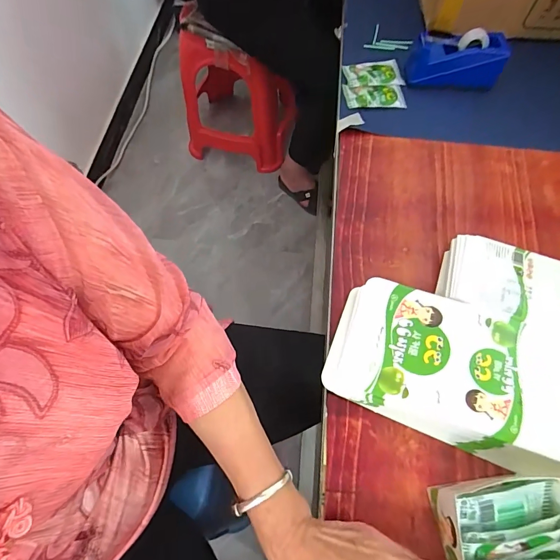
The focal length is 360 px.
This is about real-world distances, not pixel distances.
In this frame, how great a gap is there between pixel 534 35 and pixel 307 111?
0.639 m

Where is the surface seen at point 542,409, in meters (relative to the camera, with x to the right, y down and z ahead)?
(0.277, 0.137, 0.381)

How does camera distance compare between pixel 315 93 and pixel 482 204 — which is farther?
pixel 315 93

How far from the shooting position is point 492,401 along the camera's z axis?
0.384m

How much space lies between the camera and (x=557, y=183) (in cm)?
56.7

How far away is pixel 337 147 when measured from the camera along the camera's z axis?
1.938 ft

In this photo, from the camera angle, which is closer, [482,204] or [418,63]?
[482,204]

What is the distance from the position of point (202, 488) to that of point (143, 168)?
3.979ft

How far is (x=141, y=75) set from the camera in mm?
1395

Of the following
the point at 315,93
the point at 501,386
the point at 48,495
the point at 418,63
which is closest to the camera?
the point at 48,495

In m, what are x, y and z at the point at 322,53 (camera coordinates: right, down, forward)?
(0.118, -0.629, 1.003)

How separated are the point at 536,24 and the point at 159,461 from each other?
92.4cm

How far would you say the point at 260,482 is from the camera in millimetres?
311

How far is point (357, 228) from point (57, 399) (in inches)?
16.71

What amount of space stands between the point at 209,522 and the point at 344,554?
30.9 cm

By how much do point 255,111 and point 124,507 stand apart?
43.97 inches

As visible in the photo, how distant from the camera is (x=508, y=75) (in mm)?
743

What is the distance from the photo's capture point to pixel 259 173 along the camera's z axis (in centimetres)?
132.2

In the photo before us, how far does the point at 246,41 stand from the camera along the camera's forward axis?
100.8 centimetres

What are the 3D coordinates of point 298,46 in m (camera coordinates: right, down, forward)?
(0.052, -0.646, 1.000)

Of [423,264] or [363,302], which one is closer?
[363,302]

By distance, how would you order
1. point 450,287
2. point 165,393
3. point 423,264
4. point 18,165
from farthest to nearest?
point 423,264 → point 450,287 → point 165,393 → point 18,165

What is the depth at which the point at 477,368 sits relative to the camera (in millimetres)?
401
